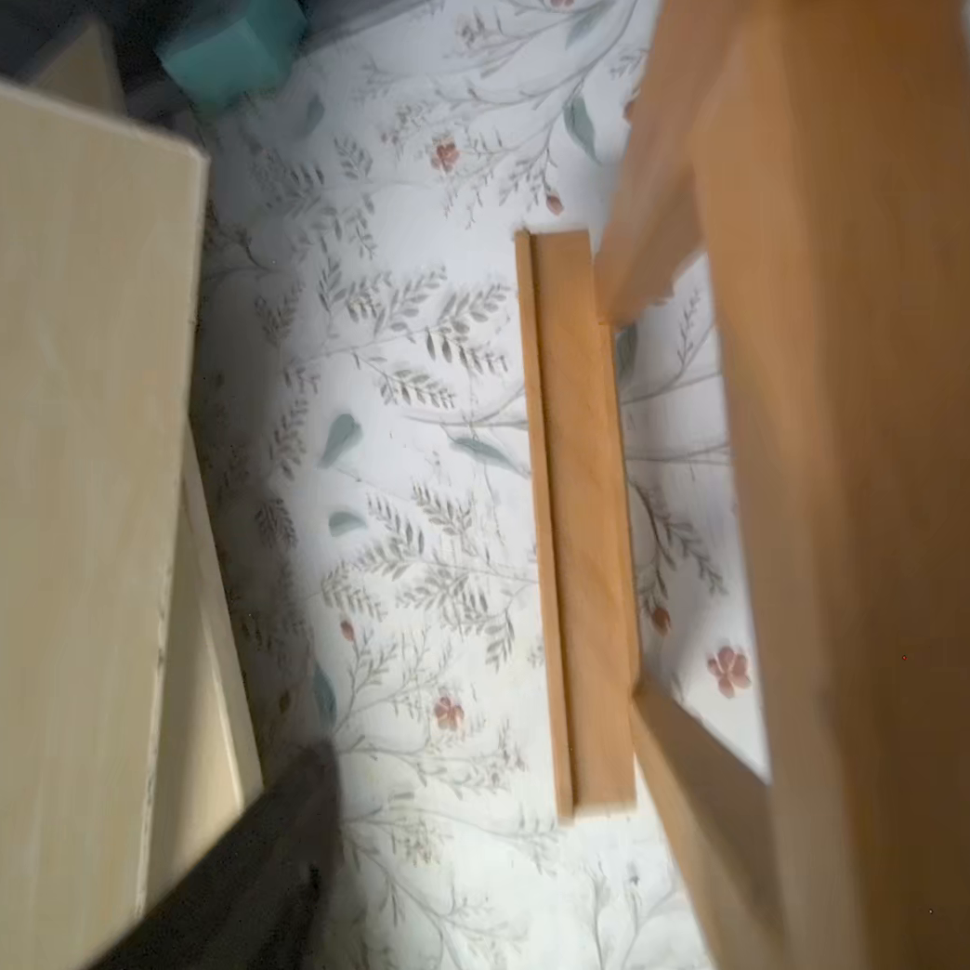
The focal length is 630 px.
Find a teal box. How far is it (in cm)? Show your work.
Pixel: (228, 56)
Opposite edges: (177, 82), (302, 7)
Apparent size = sqrt((302 - 177)^2 + (82 - 7)^2) = 146 px
Actual size: about 7.8 cm
Distance from the camera = focal length * actual size / apparent size = 630 * 7.8 / 146 = 33.7 cm
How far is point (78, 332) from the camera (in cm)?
19.7
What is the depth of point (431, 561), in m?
0.292
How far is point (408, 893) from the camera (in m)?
0.282
